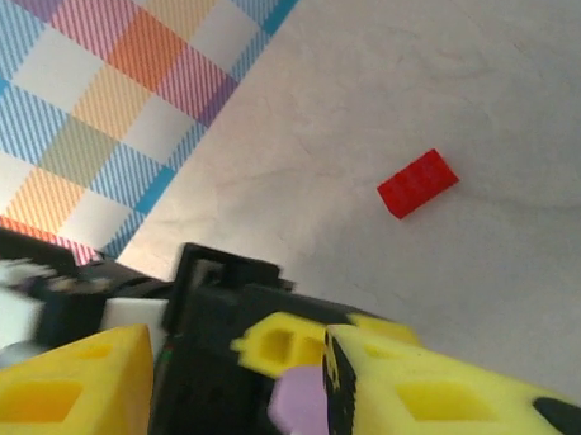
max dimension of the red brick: 6.4 cm
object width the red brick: 3.7 cm
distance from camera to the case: 11.4 cm
